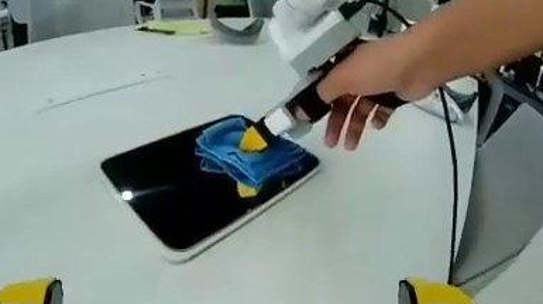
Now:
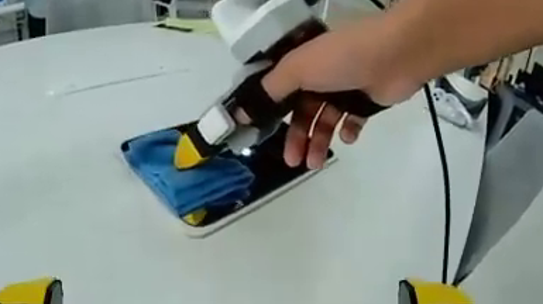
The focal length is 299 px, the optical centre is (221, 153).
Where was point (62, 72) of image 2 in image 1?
[47, 83]
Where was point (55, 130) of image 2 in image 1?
[42, 146]
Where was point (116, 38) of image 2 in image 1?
[100, 44]
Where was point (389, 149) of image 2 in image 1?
[379, 150]
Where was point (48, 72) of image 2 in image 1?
[33, 83]
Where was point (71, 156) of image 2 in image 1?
[59, 174]
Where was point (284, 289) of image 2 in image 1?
[275, 302]
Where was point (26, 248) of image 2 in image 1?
[20, 272]
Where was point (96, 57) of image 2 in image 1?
[81, 64]
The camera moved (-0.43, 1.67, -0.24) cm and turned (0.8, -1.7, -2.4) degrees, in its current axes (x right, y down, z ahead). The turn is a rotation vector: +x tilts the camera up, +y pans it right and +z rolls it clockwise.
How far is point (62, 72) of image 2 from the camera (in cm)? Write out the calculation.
In image 1: (47, 83)
Lens distortion: too large to triangulate
Depth by eye ~ 54.8 cm
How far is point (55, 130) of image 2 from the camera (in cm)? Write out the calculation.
In image 1: (42, 146)
Lens distortion: too large to triangulate
Depth by eye ~ 36.1 cm
